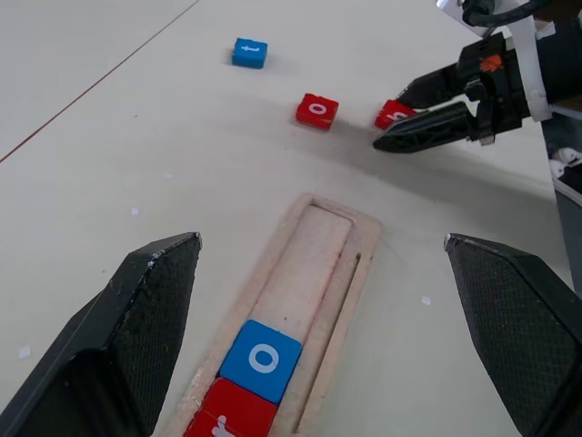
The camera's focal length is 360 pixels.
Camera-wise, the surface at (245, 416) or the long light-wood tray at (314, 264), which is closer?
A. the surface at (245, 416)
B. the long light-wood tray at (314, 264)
A
